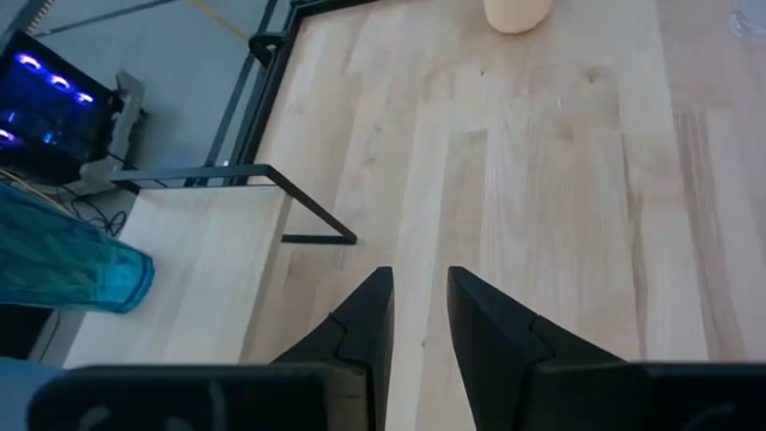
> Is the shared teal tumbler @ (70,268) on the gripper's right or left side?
Should be left.
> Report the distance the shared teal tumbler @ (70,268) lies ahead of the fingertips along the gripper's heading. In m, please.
I'd say 0.167 m.
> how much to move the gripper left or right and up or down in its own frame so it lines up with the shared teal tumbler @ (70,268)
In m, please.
Move 0.254 m left and 0.082 m down.
